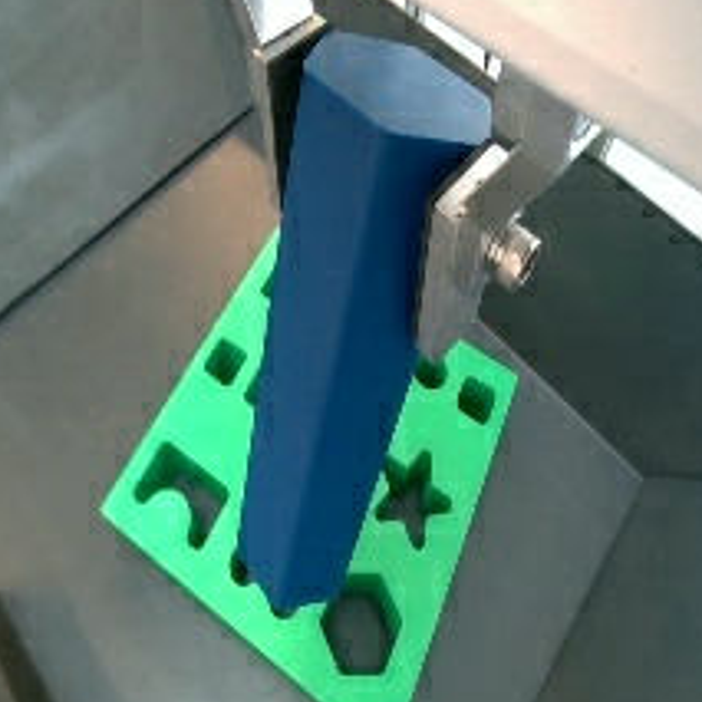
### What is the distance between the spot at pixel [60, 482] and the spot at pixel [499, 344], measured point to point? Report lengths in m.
0.392

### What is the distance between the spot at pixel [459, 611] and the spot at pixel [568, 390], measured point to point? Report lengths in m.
0.178

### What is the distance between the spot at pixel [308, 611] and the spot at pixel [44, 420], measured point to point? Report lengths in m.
0.266

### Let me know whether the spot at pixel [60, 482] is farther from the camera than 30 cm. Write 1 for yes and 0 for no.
1

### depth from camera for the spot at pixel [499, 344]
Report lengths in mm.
486

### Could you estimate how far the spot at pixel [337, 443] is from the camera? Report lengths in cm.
16.7

